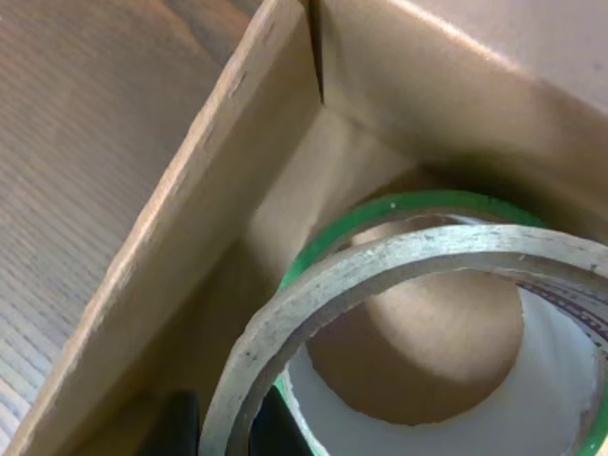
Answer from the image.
1. How far does the camera sit from the point at column 329, row 387?
A: 19 cm
B: 9 cm
C: 40 cm
D: 81 cm
A
2. closer to camera: the point at column 150, row 154 or the point at column 486, row 62?
A: the point at column 486, row 62
B: the point at column 150, row 154
A
3. Work out how far the point at column 272, row 107 is from the camera's viewpoint.
A: 7 cm
B: 12 cm
B
4. How far off is the point at column 391, row 444 from whoever took this picture?
A: 4 cm
B: 10 cm
C: 18 cm
D: 6 cm
C
5. Where along the depth axis is the point at column 387, row 275, counting from the camera?
A: 8 cm
B: 13 cm
A
6. Find the depth of the point at column 360, row 447.
A: 11 cm
B: 17 cm
C: 4 cm
D: 7 cm
B
